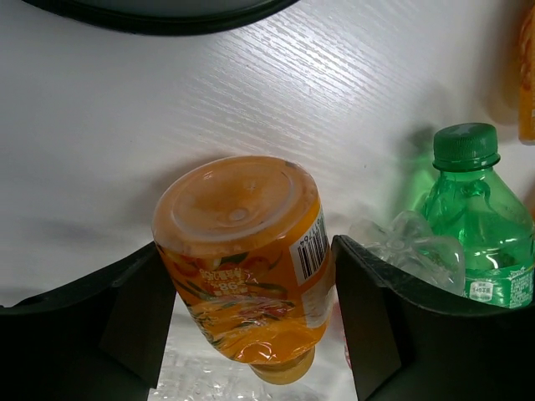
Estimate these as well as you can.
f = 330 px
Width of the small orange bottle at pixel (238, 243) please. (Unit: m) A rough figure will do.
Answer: About 0.06 metres
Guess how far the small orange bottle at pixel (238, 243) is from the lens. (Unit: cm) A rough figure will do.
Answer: About 10 centimetres
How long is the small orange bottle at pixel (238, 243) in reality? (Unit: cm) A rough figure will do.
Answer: About 11 centimetres
